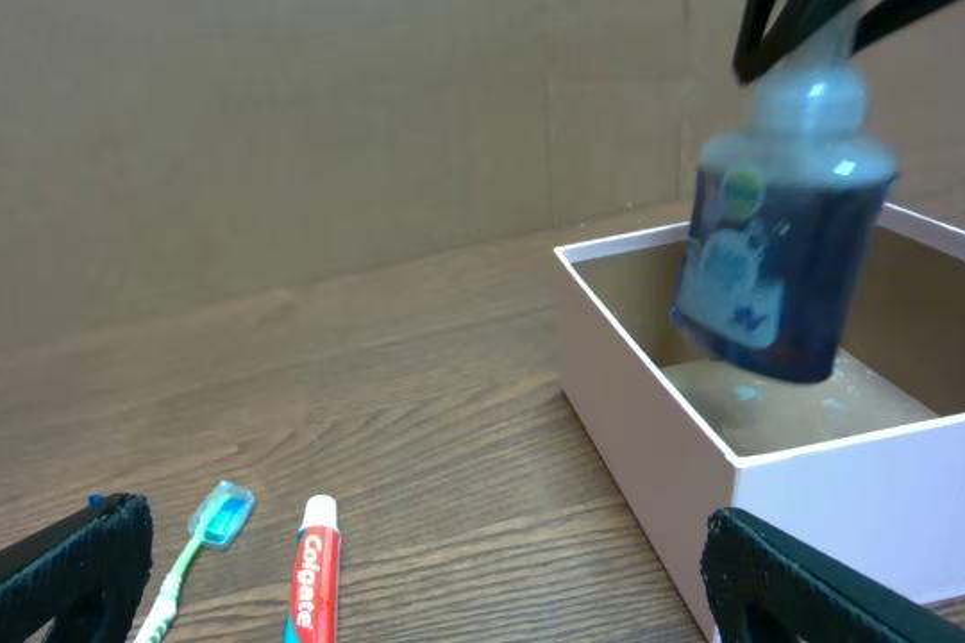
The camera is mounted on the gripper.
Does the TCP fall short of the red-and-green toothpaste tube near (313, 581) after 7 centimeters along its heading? yes
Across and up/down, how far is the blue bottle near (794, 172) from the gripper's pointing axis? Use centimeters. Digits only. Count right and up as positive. +13.9, +2.8
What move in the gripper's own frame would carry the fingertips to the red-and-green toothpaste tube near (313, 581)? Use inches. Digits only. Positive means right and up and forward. -2.1, -6.1, +4.6
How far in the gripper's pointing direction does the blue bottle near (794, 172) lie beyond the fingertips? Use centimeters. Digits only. 15.1
